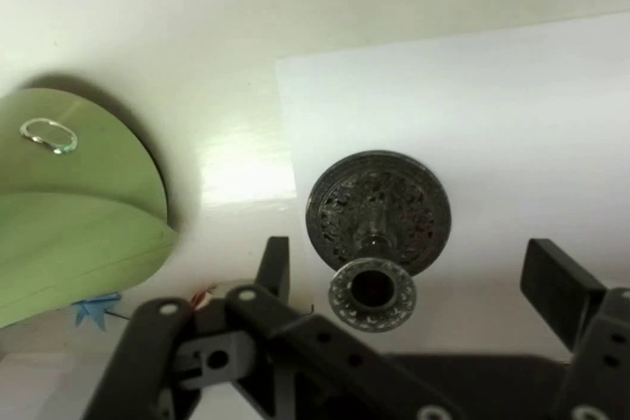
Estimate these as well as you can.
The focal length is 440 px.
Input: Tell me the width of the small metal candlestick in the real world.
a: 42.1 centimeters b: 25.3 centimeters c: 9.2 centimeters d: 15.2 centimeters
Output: c
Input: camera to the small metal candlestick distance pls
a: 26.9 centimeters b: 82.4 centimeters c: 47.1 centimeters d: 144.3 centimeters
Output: a
